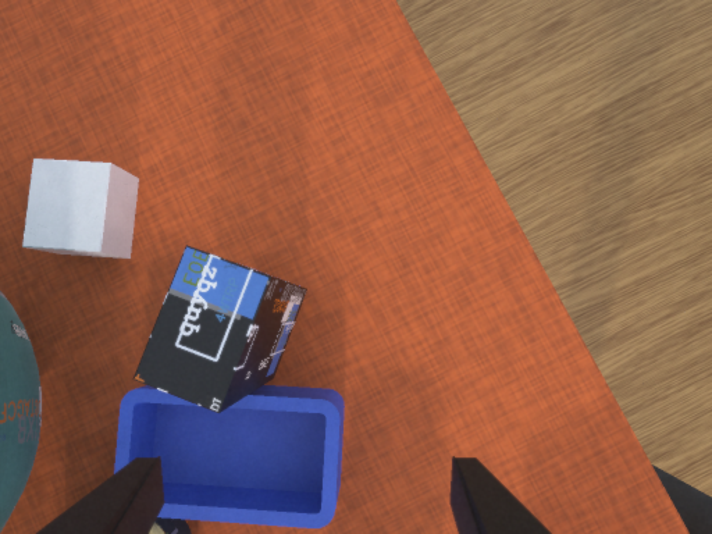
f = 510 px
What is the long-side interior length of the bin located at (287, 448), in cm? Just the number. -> 11.0
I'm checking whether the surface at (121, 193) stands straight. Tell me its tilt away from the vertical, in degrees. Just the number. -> 0
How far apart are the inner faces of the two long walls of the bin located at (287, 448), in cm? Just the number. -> 5.4
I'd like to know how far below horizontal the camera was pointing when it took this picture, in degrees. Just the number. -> 84
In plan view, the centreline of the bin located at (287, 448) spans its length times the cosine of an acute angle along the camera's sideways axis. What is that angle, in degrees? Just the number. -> 3
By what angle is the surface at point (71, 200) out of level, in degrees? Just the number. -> 0
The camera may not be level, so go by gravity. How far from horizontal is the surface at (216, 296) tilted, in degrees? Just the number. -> 0
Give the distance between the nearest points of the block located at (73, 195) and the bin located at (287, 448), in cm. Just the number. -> 8.3
